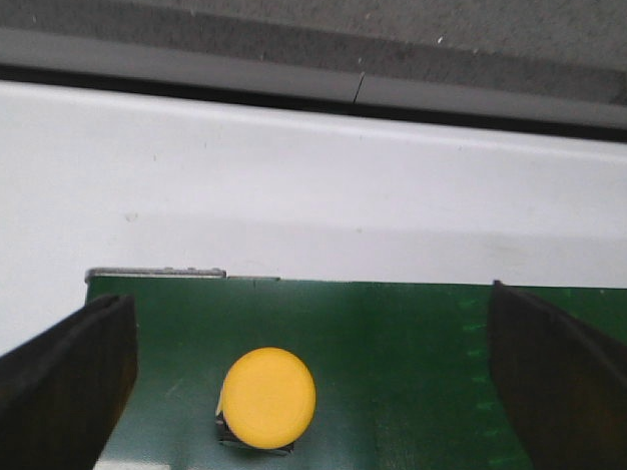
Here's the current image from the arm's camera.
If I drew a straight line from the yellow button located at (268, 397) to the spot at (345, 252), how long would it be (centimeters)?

Roughly 19.7 centimeters in a straight line.

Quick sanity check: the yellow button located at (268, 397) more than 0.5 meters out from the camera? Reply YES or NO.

NO

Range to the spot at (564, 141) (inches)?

I'd say 19.0 inches.

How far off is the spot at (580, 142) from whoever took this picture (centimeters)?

Maybe 48.6 centimeters.

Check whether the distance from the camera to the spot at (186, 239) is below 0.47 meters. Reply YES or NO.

YES

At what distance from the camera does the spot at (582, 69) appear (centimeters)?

Estimated at 39.7 centimeters.

